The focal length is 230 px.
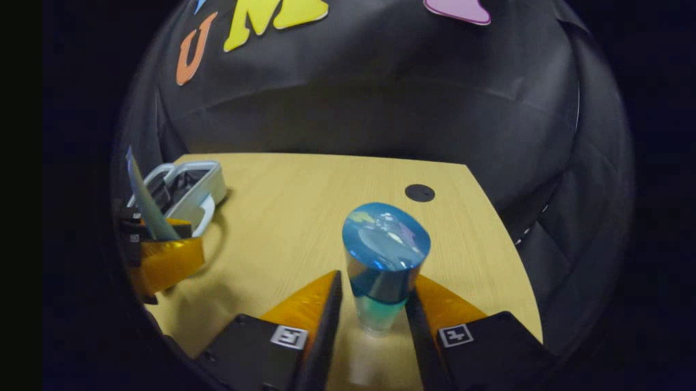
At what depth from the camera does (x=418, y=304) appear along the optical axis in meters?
0.101

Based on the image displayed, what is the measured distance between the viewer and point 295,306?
0.103m

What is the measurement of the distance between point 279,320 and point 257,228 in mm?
292

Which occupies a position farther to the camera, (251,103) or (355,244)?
(251,103)

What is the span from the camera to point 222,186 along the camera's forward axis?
0.406 meters

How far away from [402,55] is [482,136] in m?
0.332

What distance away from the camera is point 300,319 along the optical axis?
0.298 feet

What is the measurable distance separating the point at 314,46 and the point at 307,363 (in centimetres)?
64.3

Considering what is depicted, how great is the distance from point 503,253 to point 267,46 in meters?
0.754

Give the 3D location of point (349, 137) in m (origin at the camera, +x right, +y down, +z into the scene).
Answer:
(0.003, -0.183, 0.606)

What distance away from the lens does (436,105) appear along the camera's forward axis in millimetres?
508

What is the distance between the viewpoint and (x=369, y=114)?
1.823 feet

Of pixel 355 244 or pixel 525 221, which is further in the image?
pixel 525 221

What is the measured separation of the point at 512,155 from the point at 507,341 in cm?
69.3

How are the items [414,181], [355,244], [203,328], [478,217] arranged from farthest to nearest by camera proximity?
[414,181]
[478,217]
[203,328]
[355,244]

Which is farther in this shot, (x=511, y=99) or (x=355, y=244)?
(x=511, y=99)

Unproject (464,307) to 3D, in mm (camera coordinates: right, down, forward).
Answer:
(57, 64, 89)

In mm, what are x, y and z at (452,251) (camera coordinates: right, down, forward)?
(152, 93, 295)

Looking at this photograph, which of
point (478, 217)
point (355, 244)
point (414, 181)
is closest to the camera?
point (355, 244)

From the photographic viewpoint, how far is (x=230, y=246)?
12.53 inches

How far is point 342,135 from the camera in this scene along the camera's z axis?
23.82 inches

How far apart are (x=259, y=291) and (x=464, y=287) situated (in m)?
0.266

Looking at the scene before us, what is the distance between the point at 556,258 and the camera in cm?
51.0
